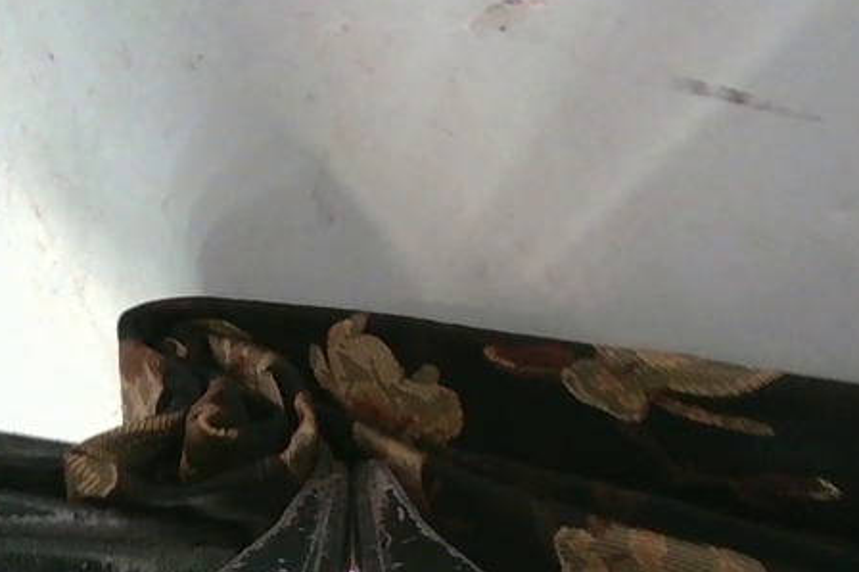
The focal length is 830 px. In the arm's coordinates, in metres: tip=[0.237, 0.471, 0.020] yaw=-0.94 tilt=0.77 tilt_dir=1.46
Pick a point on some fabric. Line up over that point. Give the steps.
Fabric: at (664, 488)
Where the gripper would land: (348, 474)
Gap right in the image ≈ 0.054 m
Gap up in the image ≈ 0.013 m
Image right, in the arm's axes = (cos(yaw), sin(yaw)) = (cos(-0.94), sin(-0.94)) = (0.590, -0.808)
Image up, in the arm's axes = (-sin(yaw), cos(yaw)) = (0.808, 0.590)
Move = gap right × image right + gap up × image up = 0.054 × (0.590, -0.808) + 0.013 × (0.808, 0.590) = (0.042, -0.036) m
New position = tip + move = (0.237, 0.471) + (0.042, -0.036) = (0.279, 0.435) m
Length of the move = √(0.042² + (-0.036)²) = 0.055 m
Lined up before the move (within 0.02 m)? 0.055 ≥ 0.02, so no
